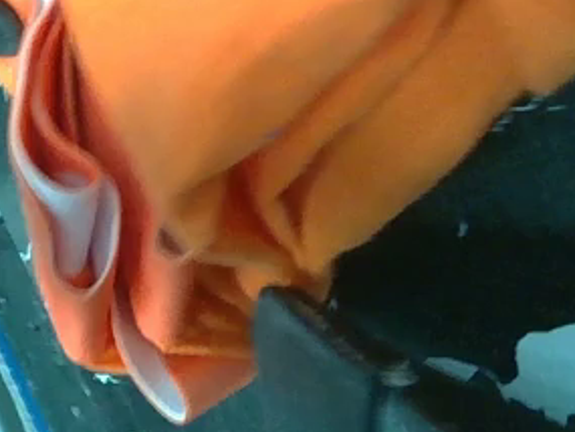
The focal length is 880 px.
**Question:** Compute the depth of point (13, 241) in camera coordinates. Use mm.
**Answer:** 276 millimetres

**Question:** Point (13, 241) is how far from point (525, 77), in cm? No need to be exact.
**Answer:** 21 centimetres

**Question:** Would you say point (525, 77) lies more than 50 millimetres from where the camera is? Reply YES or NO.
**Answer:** YES

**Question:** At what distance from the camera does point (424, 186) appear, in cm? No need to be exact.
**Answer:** 11 centimetres

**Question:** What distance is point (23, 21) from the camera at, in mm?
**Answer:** 152 millimetres

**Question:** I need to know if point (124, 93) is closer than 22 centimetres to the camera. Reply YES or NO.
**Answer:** YES

